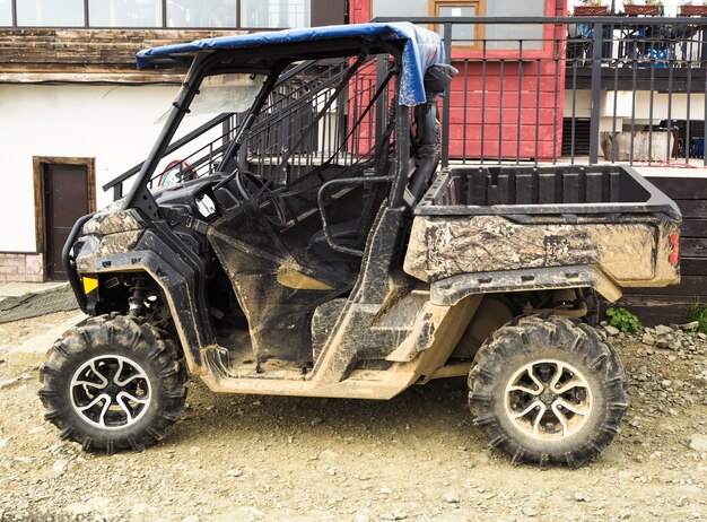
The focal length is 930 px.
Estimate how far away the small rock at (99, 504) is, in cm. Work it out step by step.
Endpoints: (86, 503), (109, 504)
True size: about 11.0 cm
Size in the image = sqrt((109 - 86)^2 + (504 - 503)^2) = 23 px
Depth = focal length * true size / size in the image = 930 * 11.0 / 23 = 444.8 cm
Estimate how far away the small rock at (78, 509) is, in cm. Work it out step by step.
Endpoints: (66, 509), (90, 510)
True size: about 11.7 cm
Size in the image = sqrt((90 - 66)^2 + (510 - 509)^2) = 24 px
Depth = focal length * true size / size in the image = 930 * 11.7 / 24 = 453.4 cm
